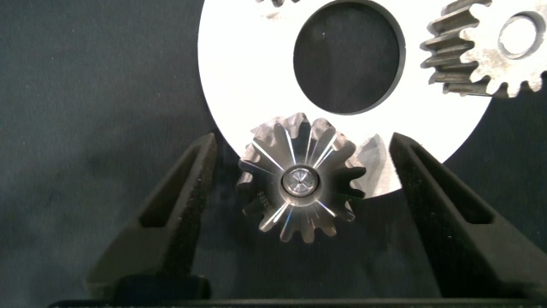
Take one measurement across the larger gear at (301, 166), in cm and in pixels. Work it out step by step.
Physical span: about 4.5 cm
Edge pixels: (298, 230), (305, 116)
Span in pixels = sqrt((305 - 298)^2 + (230 - 116)^2) = 114 px
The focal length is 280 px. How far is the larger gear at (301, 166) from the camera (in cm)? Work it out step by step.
Distance = focal length * physical span / span in pixels = 280 * 4.5 / 114 = 11.1 cm
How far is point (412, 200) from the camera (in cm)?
10.6
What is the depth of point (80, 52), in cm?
13.2
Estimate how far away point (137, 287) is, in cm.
6.3
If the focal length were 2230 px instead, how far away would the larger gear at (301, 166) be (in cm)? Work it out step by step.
Distance = focal length * physical span / span in pixels = 2230 * 4.5 / 114 = 88.0 cm
